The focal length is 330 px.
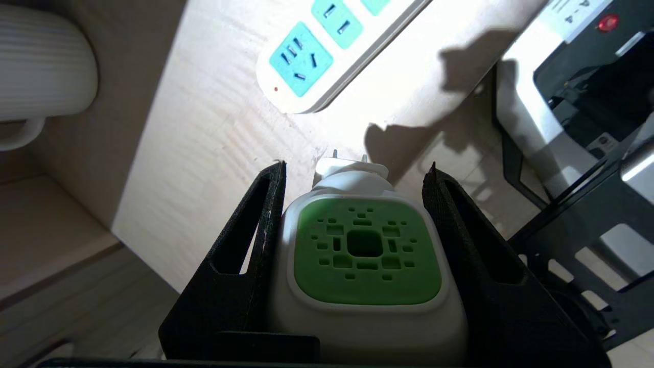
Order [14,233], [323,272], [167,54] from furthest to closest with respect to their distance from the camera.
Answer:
1. [14,233]
2. [167,54]
3. [323,272]

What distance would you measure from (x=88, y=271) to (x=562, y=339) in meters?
0.411

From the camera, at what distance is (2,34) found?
245mm

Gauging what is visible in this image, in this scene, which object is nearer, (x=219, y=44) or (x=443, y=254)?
(x=443, y=254)

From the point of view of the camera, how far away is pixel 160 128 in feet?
1.011

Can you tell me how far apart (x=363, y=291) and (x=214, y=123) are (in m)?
0.250

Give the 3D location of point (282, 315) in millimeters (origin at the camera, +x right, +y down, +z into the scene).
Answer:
(-10, 26, 69)

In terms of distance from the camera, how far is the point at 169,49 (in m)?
0.278

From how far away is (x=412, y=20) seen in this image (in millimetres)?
204

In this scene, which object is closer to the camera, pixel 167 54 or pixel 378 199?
pixel 378 199

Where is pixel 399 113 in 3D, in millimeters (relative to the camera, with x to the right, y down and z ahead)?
(49, -52, 229)

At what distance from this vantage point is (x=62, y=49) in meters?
0.279

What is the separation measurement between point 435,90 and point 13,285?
0.382m

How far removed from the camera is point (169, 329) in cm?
6.2

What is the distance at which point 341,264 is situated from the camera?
0.250ft

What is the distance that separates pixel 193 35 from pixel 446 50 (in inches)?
7.70

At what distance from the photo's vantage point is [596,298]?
35.2 cm

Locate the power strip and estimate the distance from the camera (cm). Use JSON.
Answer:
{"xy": [327, 46], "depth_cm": 20.0}

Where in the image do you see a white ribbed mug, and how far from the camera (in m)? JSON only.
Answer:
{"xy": [41, 66], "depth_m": 0.267}
